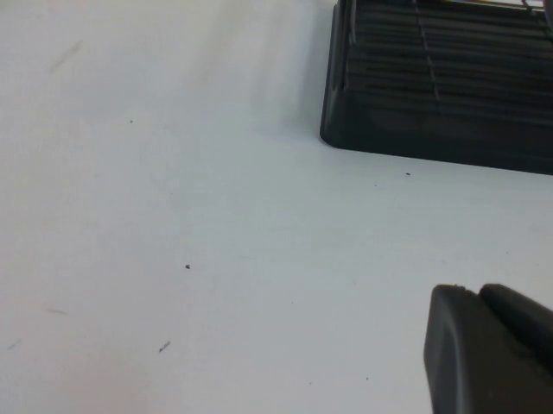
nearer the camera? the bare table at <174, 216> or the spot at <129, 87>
the bare table at <174, 216>
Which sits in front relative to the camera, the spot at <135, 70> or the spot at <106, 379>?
the spot at <106, 379>
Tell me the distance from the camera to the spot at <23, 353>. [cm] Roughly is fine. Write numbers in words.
twenty-eight centimetres
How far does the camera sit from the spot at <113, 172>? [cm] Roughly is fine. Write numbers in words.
thirty-seven centimetres
